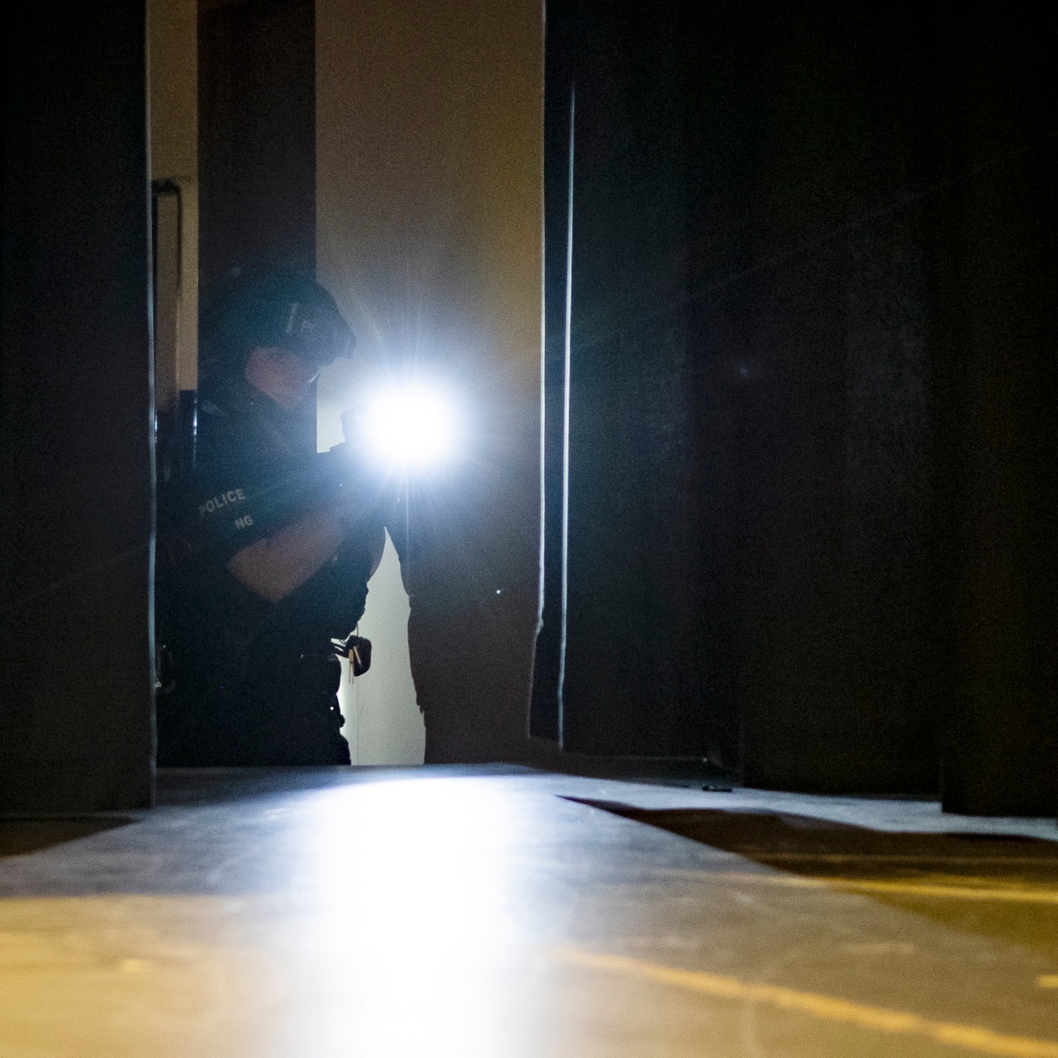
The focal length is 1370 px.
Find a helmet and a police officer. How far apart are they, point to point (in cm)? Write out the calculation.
Helmet: pixel (274, 320), depth ≈ 278.8 cm
Police officer: pixel (263, 542), depth ≈ 273.0 cm
Gap across the image ≈ 45.0 cm
Depth gap = 278.8 - 273.0 = 5.8 cm
Straight-line distance = √(gap across the image² + depth gap²) = √(45.0² + 5.8²) = 45.4 cm
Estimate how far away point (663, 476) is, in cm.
234.2
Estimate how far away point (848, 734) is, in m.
2.201
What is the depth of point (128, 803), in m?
2.108
